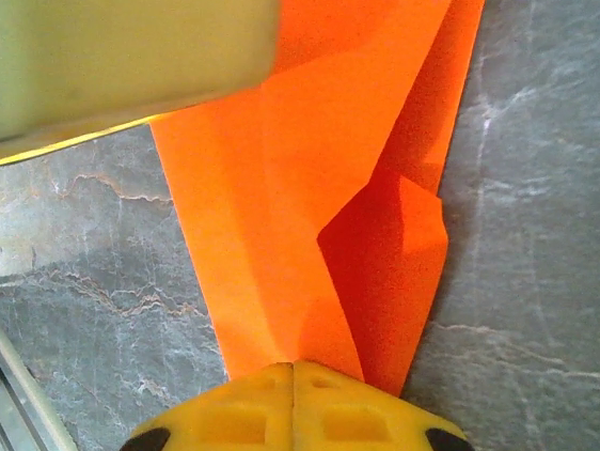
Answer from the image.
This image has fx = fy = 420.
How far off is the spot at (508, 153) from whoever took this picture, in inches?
About 2.7 in.

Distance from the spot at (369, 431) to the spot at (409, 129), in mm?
approx 54 mm

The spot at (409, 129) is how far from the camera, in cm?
Estimated at 7.8 cm.

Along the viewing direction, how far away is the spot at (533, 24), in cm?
It's 6.6 cm away.

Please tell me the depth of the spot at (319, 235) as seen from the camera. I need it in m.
The camera is 0.089 m from the spot at (319, 235).

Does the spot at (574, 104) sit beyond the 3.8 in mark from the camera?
no

